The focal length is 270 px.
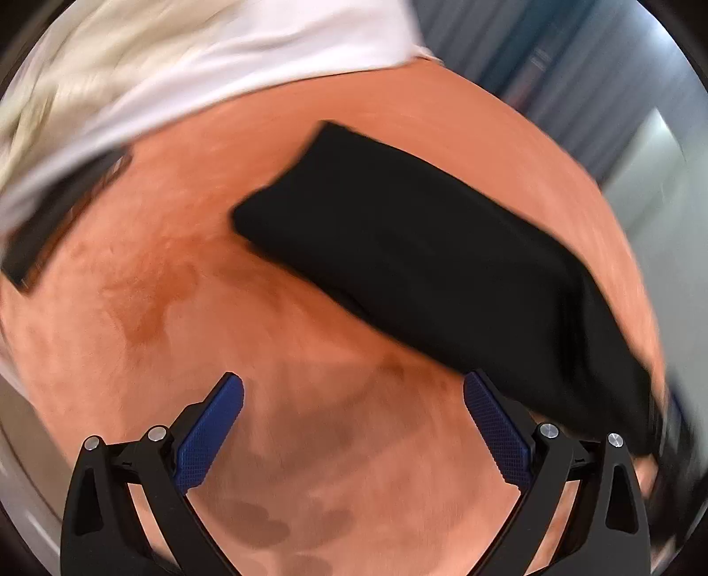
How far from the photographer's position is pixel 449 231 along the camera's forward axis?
8.57 inches

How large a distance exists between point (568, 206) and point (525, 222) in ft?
1.358

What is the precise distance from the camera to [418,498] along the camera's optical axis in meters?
0.118

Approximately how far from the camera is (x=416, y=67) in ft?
2.359

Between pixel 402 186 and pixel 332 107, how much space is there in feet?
0.621

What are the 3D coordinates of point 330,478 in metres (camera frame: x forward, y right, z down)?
(0.113, -0.012, 0.088)

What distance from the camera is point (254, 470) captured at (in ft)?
0.339

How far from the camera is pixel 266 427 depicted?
0.116 metres

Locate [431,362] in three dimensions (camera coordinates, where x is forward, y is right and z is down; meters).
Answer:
(0.163, 0.047, 0.040)

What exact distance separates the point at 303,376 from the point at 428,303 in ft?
0.297

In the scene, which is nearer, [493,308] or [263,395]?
[263,395]

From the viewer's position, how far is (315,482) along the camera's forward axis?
0.109m

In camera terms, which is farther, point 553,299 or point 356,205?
point 553,299

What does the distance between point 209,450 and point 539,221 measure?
0.460m

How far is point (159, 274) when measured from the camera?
0.429ft

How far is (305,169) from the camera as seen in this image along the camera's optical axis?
19.4cm

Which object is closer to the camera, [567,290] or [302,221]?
[302,221]
